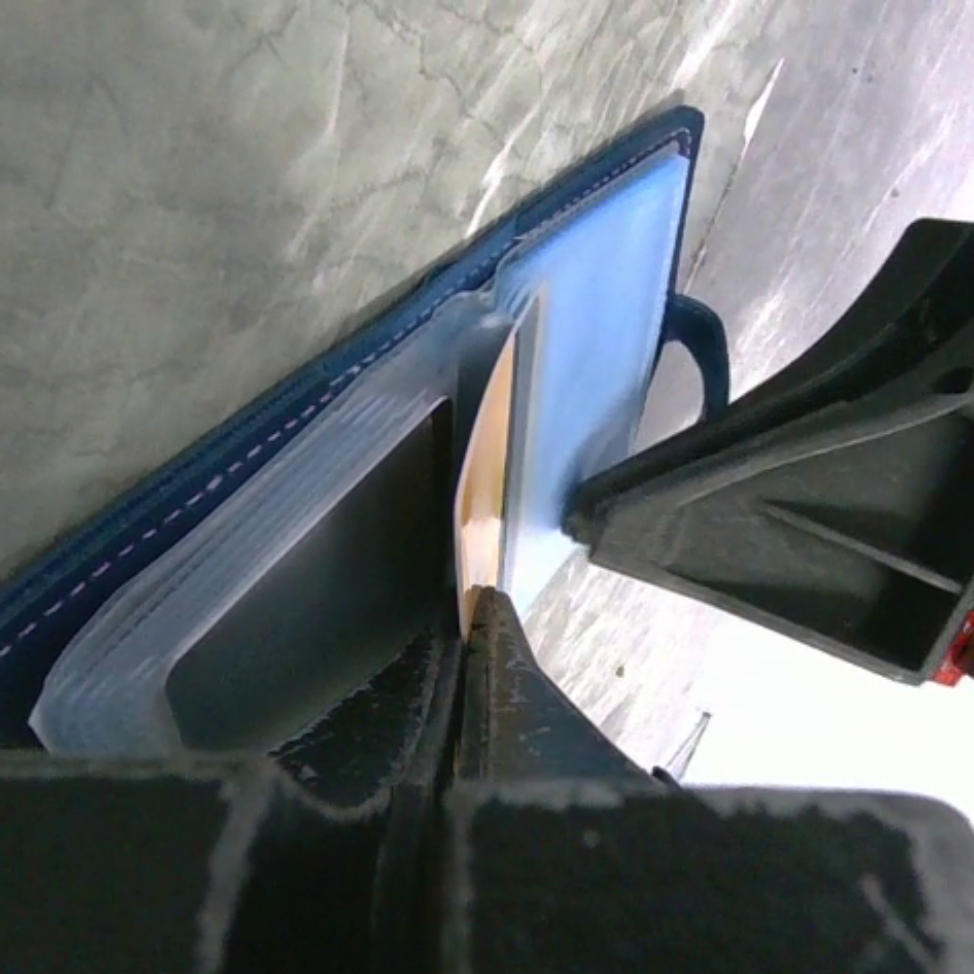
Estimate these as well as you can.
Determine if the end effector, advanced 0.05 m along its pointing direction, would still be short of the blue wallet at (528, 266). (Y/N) N
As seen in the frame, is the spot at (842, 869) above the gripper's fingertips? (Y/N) N
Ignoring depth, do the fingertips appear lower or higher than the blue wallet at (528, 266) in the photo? lower
